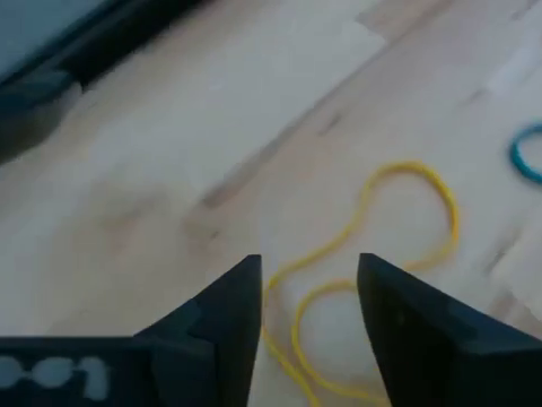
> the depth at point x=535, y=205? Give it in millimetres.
~125 millimetres
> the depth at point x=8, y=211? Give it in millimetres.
~167 millimetres
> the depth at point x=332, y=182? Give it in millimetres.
~144 millimetres
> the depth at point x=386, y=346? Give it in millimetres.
~85 millimetres
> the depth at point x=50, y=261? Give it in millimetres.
~153 millimetres
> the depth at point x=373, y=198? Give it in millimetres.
~138 millimetres
